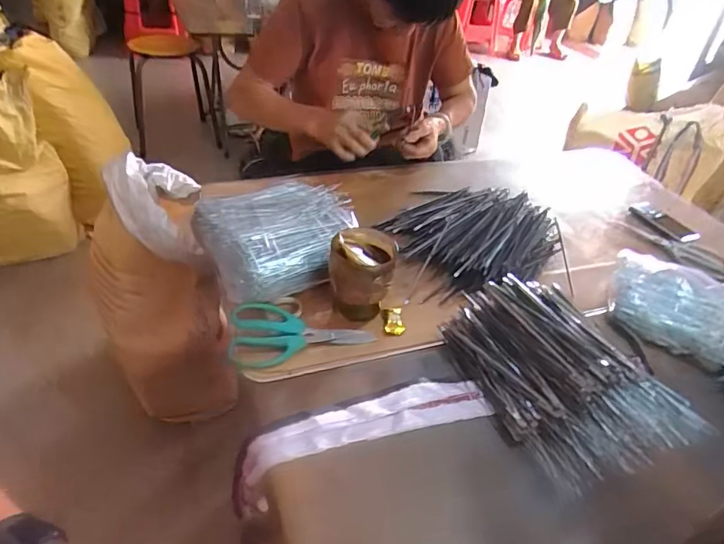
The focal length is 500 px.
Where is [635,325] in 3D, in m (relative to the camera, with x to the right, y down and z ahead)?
(0.394, 0.077, 0.722)

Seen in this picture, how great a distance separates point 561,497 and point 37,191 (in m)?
1.665

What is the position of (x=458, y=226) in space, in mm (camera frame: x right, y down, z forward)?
(163, -76, 845)

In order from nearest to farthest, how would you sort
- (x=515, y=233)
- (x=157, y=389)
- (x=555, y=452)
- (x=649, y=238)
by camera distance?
(x=555, y=452) < (x=515, y=233) < (x=649, y=238) < (x=157, y=389)

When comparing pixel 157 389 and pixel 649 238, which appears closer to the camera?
pixel 649 238

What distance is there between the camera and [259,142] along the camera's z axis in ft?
6.723

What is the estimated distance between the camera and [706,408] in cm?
65.0

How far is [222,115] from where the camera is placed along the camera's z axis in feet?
8.050

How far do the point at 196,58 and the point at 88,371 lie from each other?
1582 mm

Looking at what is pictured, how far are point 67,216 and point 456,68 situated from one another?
1326mm

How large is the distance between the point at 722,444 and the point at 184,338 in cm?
97.9

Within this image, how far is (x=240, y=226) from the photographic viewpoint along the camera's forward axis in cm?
74.0

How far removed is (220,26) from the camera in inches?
76.88

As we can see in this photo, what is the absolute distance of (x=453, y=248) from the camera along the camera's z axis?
2.641 ft

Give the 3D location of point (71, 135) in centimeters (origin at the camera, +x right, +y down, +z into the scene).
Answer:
(-91.6, -43.1, 157.7)

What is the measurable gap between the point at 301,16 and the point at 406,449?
3.214 feet

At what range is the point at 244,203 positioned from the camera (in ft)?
2.500

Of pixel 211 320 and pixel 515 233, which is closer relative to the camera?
pixel 515 233

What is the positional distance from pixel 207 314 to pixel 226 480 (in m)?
0.425

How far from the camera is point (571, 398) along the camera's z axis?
55.4cm

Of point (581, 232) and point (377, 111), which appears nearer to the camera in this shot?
point (581, 232)

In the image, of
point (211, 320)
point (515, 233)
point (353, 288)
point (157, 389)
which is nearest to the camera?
point (353, 288)

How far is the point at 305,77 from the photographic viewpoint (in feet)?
3.714
